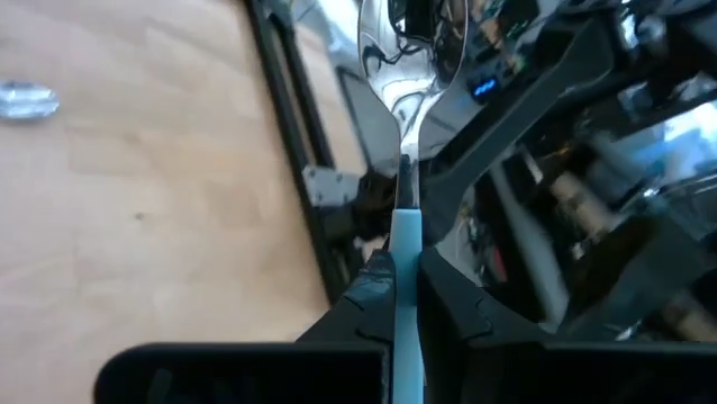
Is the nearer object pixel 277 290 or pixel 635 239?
pixel 635 239

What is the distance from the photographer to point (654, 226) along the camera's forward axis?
0.466 ft

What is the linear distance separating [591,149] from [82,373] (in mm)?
325

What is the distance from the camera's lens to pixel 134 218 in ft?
0.95

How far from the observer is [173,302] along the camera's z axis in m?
0.29

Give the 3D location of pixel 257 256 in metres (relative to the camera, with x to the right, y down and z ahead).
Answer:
(-0.103, 0.055, 0.374)

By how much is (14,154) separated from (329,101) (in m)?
0.43

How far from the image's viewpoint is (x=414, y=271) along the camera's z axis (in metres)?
0.09

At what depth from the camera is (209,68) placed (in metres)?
0.42

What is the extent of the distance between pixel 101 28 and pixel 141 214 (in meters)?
0.18

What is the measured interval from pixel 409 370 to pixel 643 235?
0.12 metres

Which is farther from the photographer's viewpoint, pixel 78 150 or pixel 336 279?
pixel 336 279

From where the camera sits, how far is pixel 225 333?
313mm

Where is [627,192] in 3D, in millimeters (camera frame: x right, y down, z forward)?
(128, -4, 170)

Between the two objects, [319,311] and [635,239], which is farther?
[319,311]

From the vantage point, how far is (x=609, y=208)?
17.3 centimetres

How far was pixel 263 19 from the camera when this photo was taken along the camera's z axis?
0.52 metres
